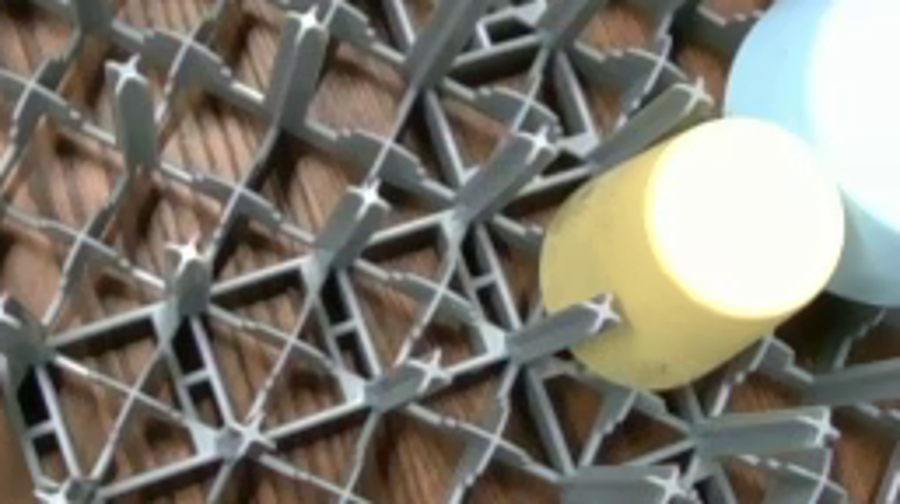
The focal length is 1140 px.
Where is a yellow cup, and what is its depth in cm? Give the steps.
Pixel: (702, 229)
Opposite edges: (616, 299), (821, 166)
Apparent size = √((821 - 616)² + (299 - 166)²) = 244 px
Actual size ≈ 6.7 cm
Distance = focal length × actual size / apparent size = 1140 × 6.7 / 244 = 31.3 cm
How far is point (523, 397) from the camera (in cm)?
40.5
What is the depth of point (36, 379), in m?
0.378
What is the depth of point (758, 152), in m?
0.315
